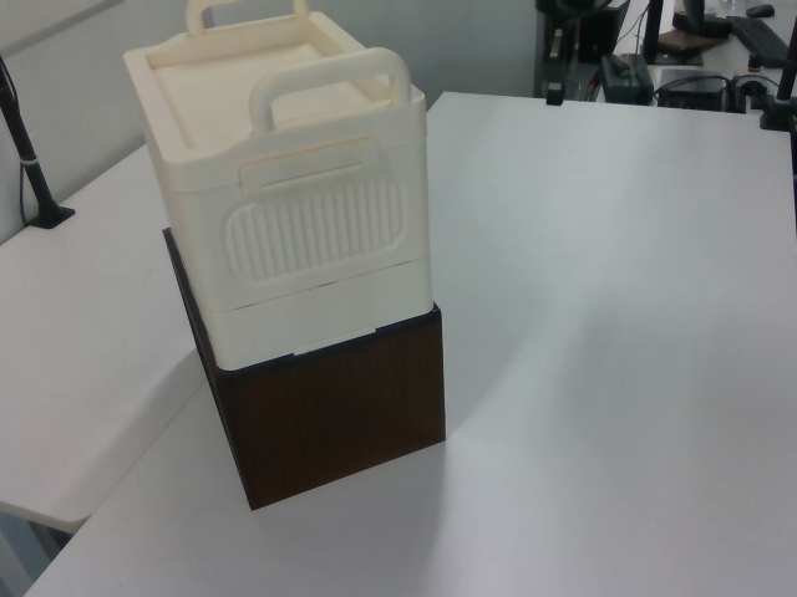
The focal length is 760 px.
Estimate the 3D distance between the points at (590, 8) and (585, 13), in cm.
1.0
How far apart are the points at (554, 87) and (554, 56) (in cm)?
7.8
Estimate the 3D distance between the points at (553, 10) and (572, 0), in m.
0.03
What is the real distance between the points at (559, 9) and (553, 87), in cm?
11.4
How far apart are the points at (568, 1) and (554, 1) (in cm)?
1.7
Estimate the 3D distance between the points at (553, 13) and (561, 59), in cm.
5.6
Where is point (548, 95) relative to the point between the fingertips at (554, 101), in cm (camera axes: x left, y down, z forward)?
1.1, -0.6, -1.0
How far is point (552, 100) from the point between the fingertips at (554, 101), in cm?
1.6
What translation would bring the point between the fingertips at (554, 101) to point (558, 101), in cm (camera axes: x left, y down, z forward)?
-0.2, 0.4, -1.6
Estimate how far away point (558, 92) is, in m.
1.02
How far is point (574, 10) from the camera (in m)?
0.93
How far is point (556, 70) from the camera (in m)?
0.97
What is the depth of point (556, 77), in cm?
99.3
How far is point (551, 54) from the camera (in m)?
0.95
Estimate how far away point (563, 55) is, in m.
0.95
